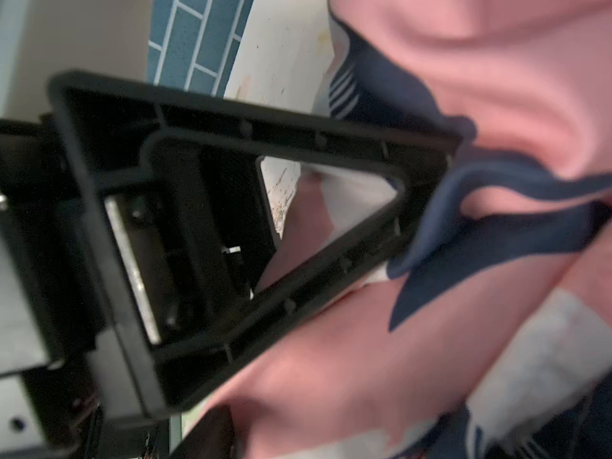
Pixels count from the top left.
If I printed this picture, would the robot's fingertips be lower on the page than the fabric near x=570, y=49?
Yes.
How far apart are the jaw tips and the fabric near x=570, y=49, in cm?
Approximately 9.8 centimetres.
